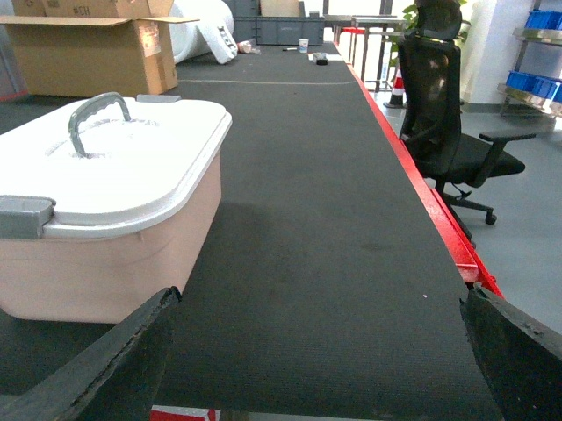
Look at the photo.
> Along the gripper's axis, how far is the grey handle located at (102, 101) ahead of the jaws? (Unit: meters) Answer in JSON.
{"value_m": 0.314}
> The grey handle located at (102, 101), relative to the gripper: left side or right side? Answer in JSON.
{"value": "left"}
